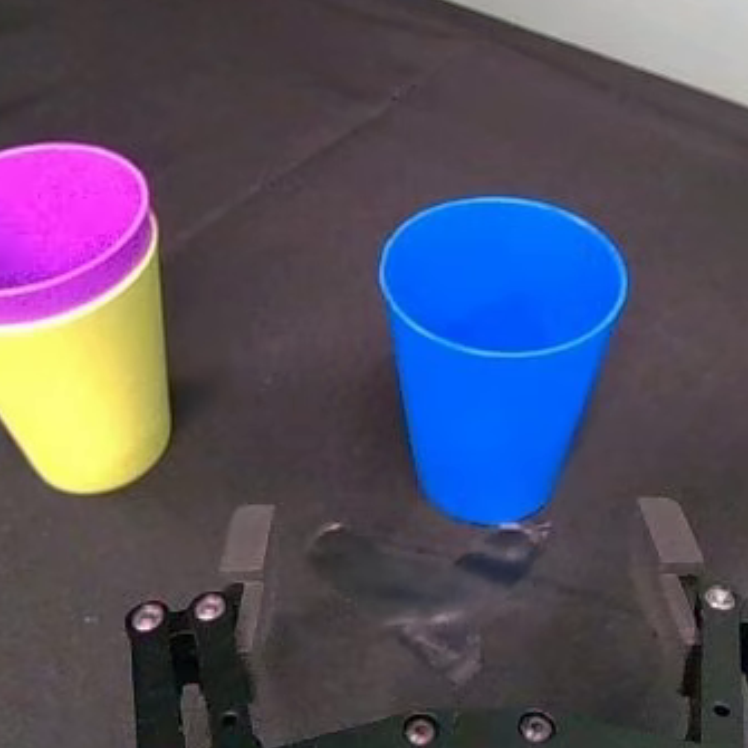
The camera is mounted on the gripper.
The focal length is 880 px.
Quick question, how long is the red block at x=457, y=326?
There isn't a red block in this view.

What is the depth value of the blue cup at x=501, y=356?
That's 0.205 meters.

Find the purple cup. Give the pixel, then the depth in meters.
x=23, y=224, 0.257 meters

At which pixel can you see the yellow-green cup, and how far away, in meters?
x=81, y=394, 0.235 meters

